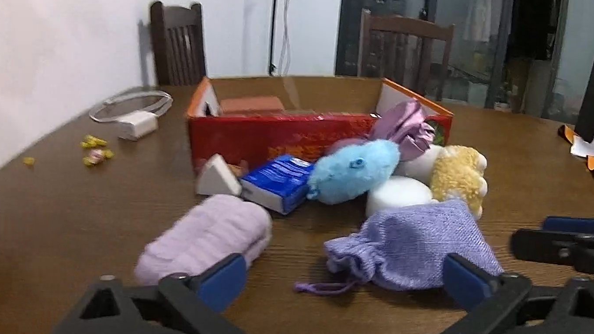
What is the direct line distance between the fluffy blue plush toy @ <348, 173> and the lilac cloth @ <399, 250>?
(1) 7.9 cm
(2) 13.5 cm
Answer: (1) 7.9 cm
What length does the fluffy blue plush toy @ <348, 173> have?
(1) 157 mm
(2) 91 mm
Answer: (2) 91 mm
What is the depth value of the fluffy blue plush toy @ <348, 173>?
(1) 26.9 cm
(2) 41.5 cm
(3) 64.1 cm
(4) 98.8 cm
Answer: (1) 26.9 cm
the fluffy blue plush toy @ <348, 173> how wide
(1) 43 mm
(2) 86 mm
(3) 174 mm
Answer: (1) 43 mm
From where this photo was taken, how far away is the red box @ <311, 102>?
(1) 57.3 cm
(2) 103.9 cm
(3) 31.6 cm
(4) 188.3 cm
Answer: (1) 57.3 cm
